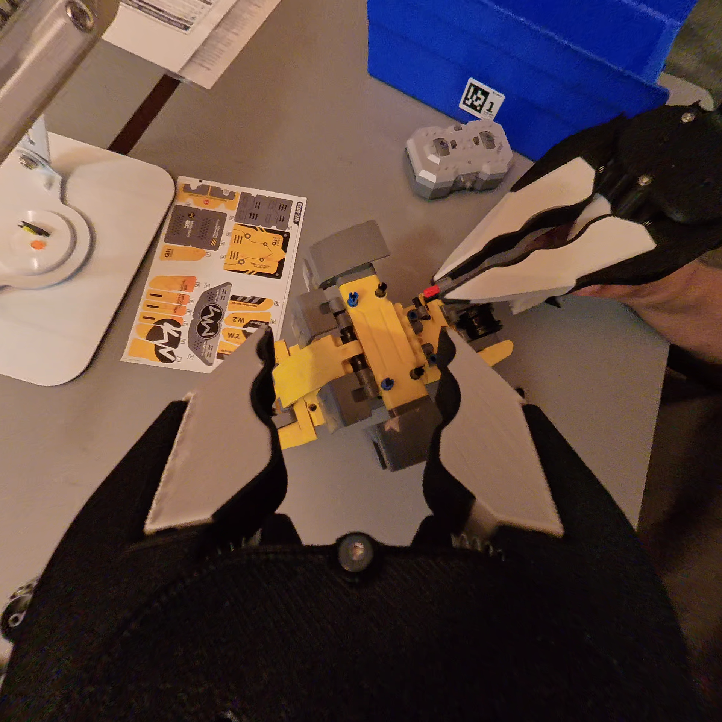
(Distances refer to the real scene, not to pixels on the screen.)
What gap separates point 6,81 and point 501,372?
368 millimetres

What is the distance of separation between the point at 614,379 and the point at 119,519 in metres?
0.379

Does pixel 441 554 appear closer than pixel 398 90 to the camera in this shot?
Yes

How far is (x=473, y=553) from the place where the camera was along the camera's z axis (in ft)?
0.172

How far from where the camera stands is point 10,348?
0.830 ft

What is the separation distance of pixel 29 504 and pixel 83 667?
29.7 cm

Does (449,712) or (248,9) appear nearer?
(449,712)

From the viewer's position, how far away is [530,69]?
27.0 centimetres

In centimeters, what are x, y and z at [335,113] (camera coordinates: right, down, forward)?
(-2.8, -27.4, 33.5)

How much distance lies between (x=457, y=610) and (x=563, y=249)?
0.172 metres

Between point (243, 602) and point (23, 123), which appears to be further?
point (23, 123)

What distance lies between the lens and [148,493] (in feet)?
0.214

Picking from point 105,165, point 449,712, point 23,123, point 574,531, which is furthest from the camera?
point 105,165

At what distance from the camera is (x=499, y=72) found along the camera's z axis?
282mm

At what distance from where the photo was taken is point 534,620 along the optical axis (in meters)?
0.045

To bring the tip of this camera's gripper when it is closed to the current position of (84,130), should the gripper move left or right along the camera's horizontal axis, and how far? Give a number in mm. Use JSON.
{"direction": "left", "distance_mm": 277}

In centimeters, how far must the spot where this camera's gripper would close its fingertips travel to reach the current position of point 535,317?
23.3

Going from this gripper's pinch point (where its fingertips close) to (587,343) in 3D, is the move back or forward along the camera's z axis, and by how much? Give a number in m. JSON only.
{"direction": "forward", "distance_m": 0.150}

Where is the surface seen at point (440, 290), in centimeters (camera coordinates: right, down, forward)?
(4.5, -4.0, 17.1)

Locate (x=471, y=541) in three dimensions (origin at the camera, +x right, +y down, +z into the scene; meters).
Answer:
(0.025, 0.040, 0.068)

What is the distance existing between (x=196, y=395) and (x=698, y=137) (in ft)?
0.853

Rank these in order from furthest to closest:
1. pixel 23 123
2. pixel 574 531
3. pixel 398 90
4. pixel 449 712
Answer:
pixel 398 90
pixel 23 123
pixel 574 531
pixel 449 712

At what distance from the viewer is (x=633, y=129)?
0.527ft

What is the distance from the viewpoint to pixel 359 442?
0.870 ft

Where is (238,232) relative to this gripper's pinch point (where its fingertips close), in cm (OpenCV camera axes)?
(-11.9, -11.1, 14.4)

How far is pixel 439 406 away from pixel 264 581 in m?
0.079

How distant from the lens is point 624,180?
16.0 centimetres
